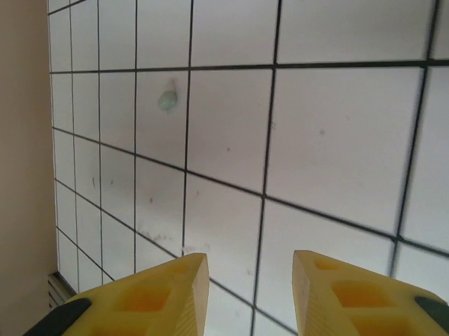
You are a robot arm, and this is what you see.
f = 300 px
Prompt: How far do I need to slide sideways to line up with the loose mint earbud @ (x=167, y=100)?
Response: left 7.9 centimetres

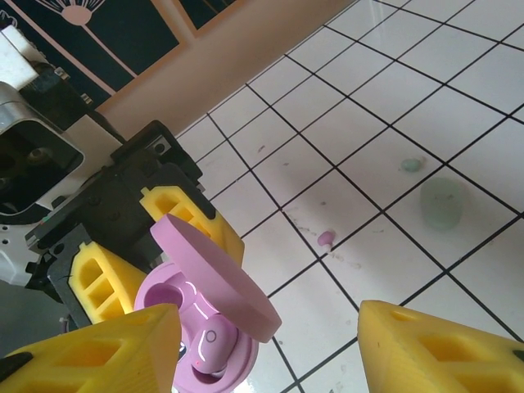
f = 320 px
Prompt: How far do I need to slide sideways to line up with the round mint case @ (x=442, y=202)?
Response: right 21.0 centimetres

